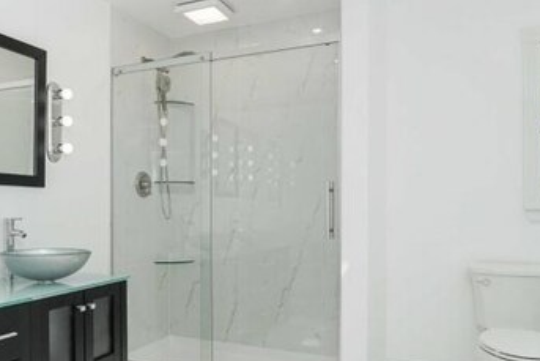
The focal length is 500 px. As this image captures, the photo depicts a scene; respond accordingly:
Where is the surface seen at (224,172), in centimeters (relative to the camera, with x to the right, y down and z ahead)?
(-32, -5, 342)

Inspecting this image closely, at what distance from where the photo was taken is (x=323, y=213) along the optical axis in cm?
323

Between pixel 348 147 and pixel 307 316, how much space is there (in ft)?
4.19

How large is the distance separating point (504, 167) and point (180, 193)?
2.04 m

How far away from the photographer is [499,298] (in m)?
2.89

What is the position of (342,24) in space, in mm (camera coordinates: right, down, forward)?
(364, -805, 2714)

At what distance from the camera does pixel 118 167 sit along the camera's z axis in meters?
3.28

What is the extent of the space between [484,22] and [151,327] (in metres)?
2.87

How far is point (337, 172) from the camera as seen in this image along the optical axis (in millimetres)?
3044

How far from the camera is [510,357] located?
2365mm

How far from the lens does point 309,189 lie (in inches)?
130

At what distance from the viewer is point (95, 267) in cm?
305

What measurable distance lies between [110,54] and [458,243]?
2524 millimetres

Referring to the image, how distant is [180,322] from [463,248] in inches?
75.5

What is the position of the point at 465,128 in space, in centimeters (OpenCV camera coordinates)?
(117, -31, 321)

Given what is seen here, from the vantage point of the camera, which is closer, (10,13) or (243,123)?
(10,13)

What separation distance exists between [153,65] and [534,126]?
2.35 metres

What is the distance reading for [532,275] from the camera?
2836 mm

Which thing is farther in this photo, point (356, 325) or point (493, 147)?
point (493, 147)

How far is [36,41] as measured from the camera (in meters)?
2.66

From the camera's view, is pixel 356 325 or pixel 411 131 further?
pixel 411 131
